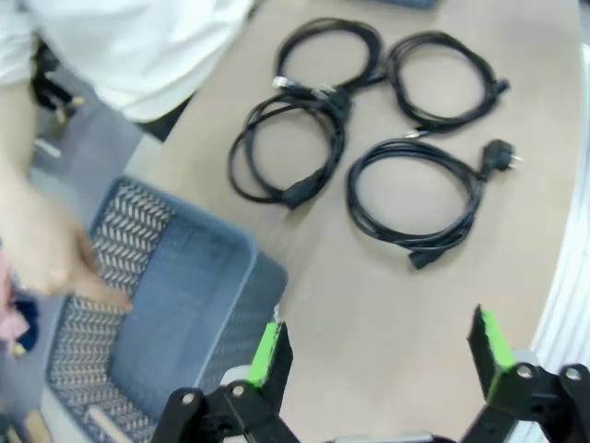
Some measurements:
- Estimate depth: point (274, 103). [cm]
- about 48 cm
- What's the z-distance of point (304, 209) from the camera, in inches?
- about 16 in
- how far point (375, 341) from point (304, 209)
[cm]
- about 18 cm
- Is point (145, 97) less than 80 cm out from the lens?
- yes
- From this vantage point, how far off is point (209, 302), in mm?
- about 413 mm
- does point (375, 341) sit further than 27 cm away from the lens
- yes
